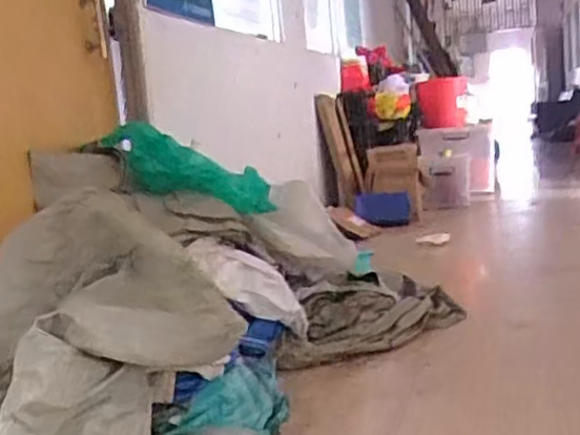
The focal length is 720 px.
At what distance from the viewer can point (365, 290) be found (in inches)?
79.38

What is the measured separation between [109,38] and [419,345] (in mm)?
1217

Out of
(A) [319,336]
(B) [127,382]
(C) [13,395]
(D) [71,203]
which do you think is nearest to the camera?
(C) [13,395]

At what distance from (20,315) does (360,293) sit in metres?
0.995

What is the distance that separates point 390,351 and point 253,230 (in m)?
0.450

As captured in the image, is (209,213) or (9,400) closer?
(9,400)

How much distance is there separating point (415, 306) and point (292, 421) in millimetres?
613

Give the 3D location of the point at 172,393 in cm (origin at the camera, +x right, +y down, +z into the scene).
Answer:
(-22.0, 33.1, 134.9)

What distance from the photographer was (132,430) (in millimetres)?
1177

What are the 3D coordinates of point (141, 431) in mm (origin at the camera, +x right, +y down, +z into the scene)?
(-247, 355, 1189)

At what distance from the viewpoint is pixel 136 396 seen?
3.891 feet

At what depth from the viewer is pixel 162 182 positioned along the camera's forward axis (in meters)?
1.754

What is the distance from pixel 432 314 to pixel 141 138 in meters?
0.901

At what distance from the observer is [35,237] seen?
1.368m

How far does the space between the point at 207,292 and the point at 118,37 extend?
118.8 centimetres

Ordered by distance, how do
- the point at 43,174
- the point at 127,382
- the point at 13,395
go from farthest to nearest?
1. the point at 43,174
2. the point at 127,382
3. the point at 13,395

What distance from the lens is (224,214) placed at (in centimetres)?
174.1

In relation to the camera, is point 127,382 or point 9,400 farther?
point 127,382

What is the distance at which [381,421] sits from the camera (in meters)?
1.427

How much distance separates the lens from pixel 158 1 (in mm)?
2261

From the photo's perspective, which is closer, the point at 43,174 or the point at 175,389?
the point at 175,389

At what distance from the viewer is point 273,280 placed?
1619 millimetres

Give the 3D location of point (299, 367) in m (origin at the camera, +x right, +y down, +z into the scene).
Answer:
(0.024, 0.360, 1.736)
